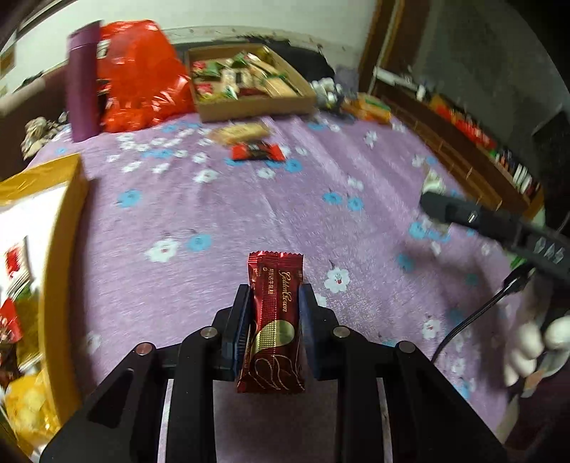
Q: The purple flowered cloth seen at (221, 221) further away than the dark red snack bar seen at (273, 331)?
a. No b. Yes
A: b
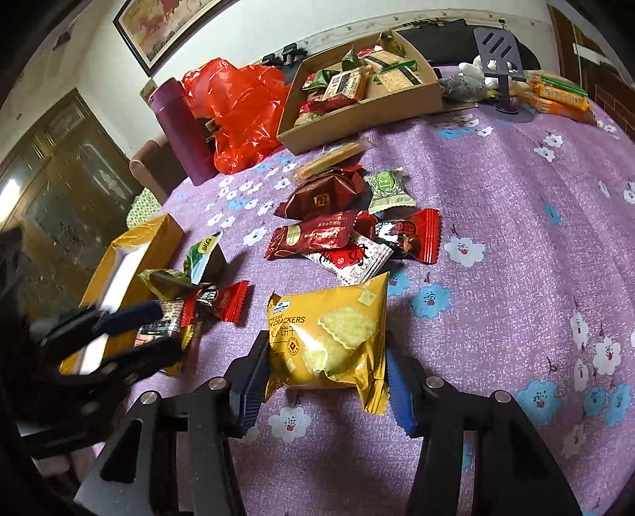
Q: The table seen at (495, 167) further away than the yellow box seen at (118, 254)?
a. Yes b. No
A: b
